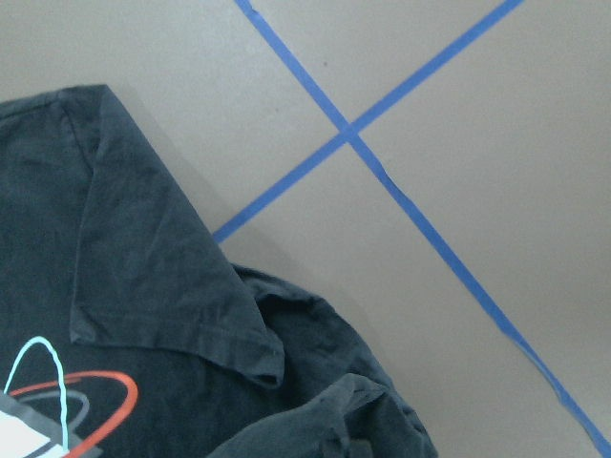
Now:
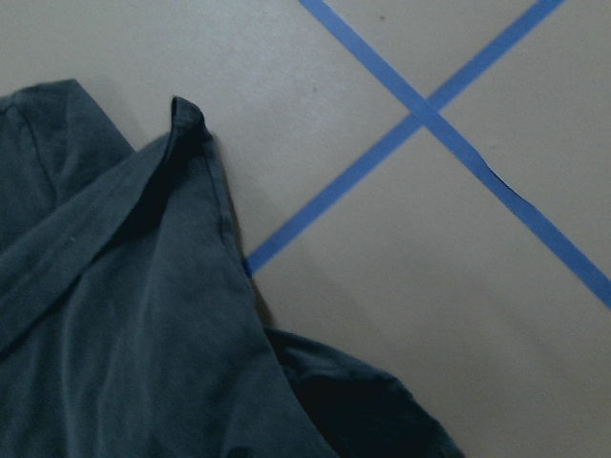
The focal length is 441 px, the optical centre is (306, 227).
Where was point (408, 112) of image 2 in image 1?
[338, 131]
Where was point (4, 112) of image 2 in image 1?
[48, 104]
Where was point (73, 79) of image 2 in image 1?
[105, 85]
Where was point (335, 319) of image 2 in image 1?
[281, 265]
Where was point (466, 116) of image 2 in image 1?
[375, 138]
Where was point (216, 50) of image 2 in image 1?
[208, 73]
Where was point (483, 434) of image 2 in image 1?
[366, 339]
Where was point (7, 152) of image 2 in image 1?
[50, 135]
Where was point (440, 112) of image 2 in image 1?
[359, 133]
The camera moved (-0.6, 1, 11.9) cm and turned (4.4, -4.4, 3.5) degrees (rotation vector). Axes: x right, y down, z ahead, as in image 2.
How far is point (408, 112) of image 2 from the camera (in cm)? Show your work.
Match in image 1: (338, 131)
Lens distortion: small
Without the rotation = (338, 131) rotated by (-4.4, 4.4, -3.5) degrees = (367, 163)
Disparity in y = 163 - 112 = 51 px
Pixels from centre = 163 - 227 = -64 px
Depth = (focal length · move down - pixels from centre · move ahead) / disparity = (441 · 1 - (-64) · 11.9) / 51 = (441 - (-761.6)) / 51 = 1202.6 / 51 = 23.6 cm
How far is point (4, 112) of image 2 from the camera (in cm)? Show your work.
Match in image 1: (48, 104)
Lens distortion: small
Without the rotation = (48, 104) rotated by (-4.4, 4.4, -3.5) degrees = (90, 158)
Disparity in x = 90 - 4 = 86 px
Pixels from centre = 90 - 306 = -216 px
Depth = (focal length · move right - pixels from centre · move ahead) / disparity = (441 · (-0.6) - (-216) · 11.9) / 86 = (-264.6 - (-2570.4)) / 86 = 2305.8 / 86 = 26.8 cm
